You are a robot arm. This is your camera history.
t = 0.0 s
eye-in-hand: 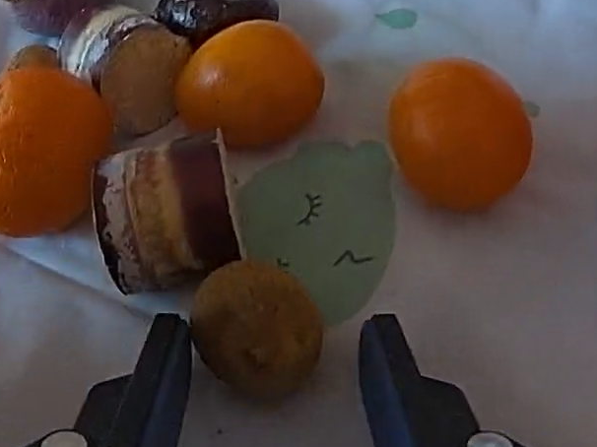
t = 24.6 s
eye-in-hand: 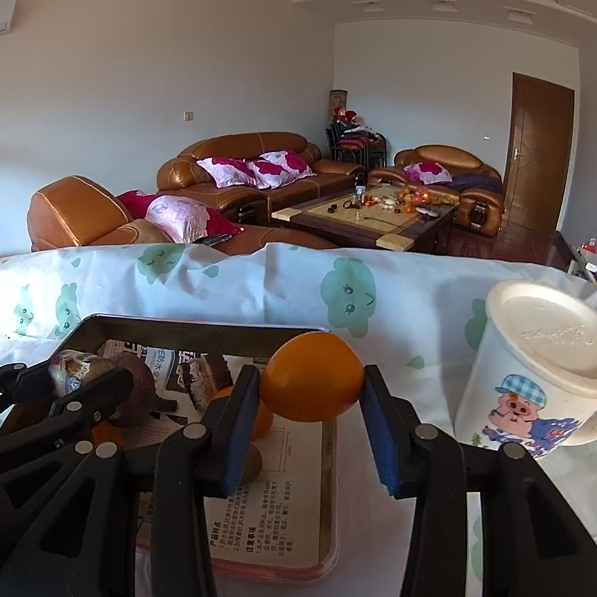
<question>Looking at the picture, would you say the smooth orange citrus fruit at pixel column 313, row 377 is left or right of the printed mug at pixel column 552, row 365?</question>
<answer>left</answer>
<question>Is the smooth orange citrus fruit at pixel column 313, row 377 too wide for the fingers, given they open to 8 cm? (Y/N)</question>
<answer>N.</answer>
